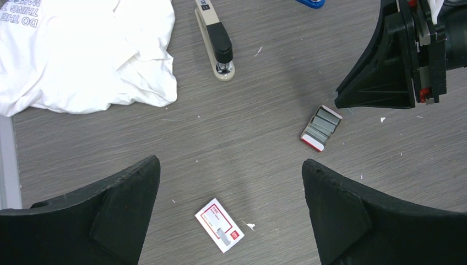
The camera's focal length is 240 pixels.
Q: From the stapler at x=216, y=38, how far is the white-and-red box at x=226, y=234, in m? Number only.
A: 0.284
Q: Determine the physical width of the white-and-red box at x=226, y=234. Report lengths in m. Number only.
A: 0.039
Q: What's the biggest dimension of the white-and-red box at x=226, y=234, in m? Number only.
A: 0.068
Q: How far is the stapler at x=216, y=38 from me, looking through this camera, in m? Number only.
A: 0.353
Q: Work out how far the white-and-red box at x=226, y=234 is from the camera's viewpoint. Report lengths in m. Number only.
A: 0.338
